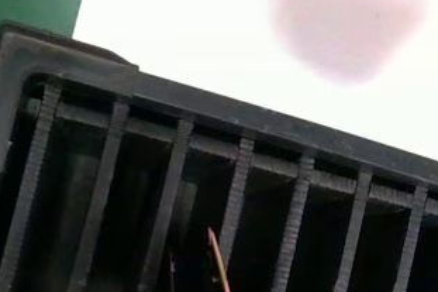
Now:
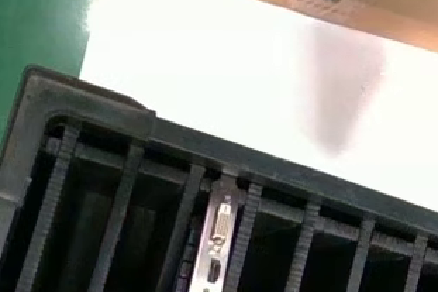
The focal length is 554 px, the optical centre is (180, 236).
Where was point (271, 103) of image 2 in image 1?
[281, 28]
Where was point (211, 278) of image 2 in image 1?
moved
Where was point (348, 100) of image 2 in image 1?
[362, 28]
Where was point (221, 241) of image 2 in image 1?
moved
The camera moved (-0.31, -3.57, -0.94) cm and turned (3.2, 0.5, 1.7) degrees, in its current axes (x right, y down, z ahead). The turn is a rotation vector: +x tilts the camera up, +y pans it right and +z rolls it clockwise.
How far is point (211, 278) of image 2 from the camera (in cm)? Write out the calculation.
Same point in image 1: it moved, so can't triangulate
Estimated depth ~ 33.2 cm
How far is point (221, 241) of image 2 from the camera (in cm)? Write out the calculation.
Same point in image 1: it moved, so can't triangulate
Estimated depth ~ 33.1 cm
